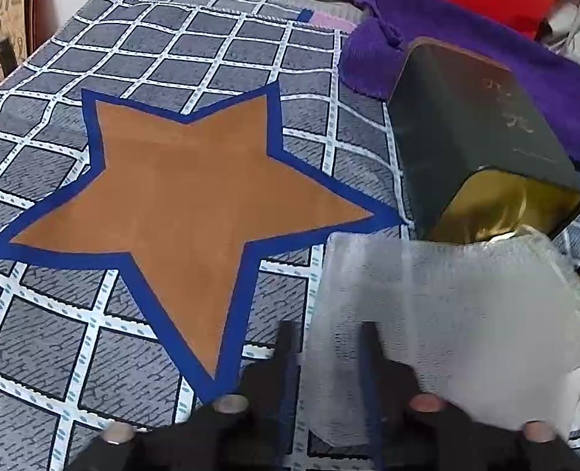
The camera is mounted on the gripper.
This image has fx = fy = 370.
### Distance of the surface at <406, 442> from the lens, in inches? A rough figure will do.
3in.

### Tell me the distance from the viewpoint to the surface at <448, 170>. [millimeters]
150mm.

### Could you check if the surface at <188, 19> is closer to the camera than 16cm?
No.

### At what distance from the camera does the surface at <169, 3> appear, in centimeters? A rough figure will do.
28cm.

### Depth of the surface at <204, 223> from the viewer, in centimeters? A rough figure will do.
16cm.

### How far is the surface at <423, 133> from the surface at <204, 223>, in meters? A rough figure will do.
0.12m.

